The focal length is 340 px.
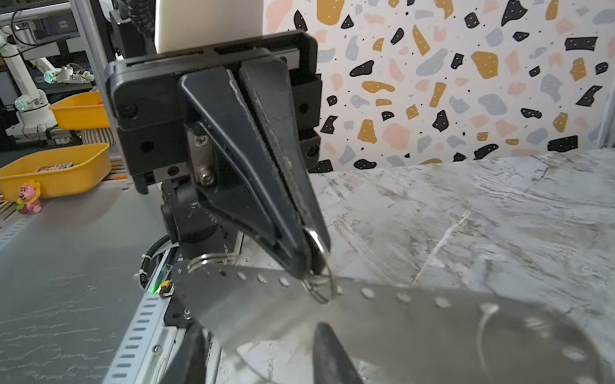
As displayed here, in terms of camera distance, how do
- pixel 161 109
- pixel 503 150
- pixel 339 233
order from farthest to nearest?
pixel 503 150, pixel 339 233, pixel 161 109

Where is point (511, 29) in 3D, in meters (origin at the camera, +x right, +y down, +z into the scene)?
(0.377, -0.290, 0.665)

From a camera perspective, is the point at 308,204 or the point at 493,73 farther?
the point at 493,73

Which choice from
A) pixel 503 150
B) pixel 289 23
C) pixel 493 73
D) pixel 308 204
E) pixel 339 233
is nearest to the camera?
pixel 308 204

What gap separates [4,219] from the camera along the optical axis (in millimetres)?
649

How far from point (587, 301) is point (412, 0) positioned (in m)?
0.499

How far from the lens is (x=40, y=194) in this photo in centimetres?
67.7

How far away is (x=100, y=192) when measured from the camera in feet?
2.341

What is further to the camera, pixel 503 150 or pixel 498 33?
pixel 503 150

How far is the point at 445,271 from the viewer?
1.592 ft

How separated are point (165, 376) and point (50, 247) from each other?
2.156ft

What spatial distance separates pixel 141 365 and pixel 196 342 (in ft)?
1.228

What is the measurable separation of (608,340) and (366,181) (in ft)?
1.200

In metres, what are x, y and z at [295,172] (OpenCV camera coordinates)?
(-0.005, -0.007, 0.112)

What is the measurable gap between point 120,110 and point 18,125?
1.389m

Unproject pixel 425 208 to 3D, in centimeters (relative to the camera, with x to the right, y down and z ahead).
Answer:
(18.9, 2.0, 60.0)

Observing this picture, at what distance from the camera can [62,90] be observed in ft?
3.438

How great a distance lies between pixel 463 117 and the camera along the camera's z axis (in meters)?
0.745

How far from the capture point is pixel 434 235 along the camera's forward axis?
54.3 cm

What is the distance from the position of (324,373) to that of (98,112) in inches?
37.76

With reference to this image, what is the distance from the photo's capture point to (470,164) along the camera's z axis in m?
0.701

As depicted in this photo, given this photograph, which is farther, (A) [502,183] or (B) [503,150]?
(B) [503,150]

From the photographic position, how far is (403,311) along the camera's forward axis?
0.108m
